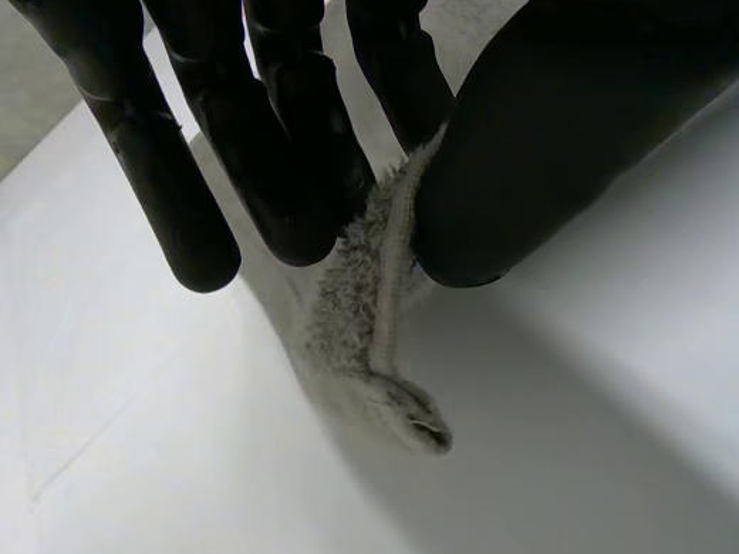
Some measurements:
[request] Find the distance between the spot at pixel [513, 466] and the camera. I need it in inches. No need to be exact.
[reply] approximately 8 inches
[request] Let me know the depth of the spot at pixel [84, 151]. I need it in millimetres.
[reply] approximately 585 millimetres
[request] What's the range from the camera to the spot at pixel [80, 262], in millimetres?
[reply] approximately 451 millimetres
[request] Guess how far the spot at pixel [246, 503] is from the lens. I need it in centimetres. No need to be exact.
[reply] approximately 25 centimetres
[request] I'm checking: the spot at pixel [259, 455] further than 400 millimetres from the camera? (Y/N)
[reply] N
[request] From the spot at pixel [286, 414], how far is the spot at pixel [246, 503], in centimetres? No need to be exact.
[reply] approximately 4 centimetres
